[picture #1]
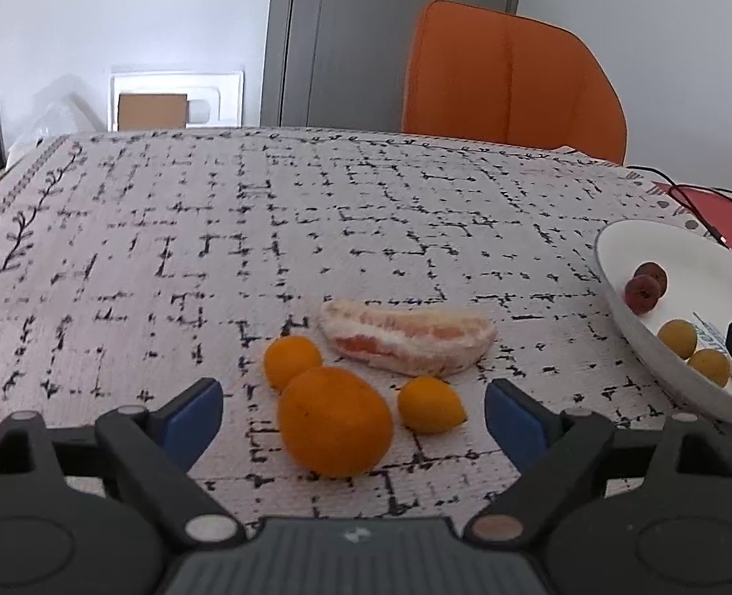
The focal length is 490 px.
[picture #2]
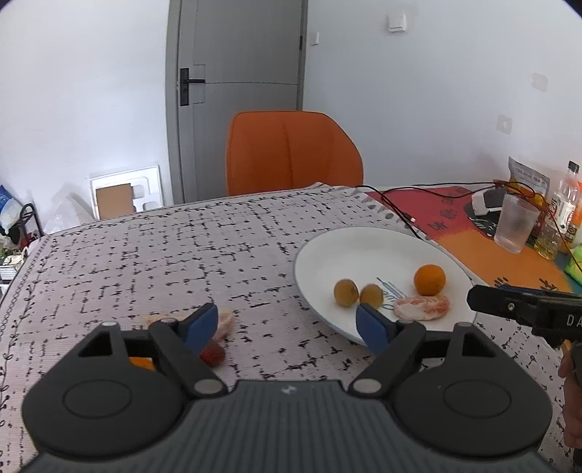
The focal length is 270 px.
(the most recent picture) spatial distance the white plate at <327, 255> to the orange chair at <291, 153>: 58.5 cm
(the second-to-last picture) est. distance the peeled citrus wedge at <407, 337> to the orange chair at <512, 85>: 71.6 cm
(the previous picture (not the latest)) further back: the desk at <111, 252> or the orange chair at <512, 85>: the orange chair
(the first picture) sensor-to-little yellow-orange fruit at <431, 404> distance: 18.7 cm
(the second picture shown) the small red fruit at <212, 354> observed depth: 19.7 cm
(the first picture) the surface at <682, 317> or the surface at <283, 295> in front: the surface at <283, 295>
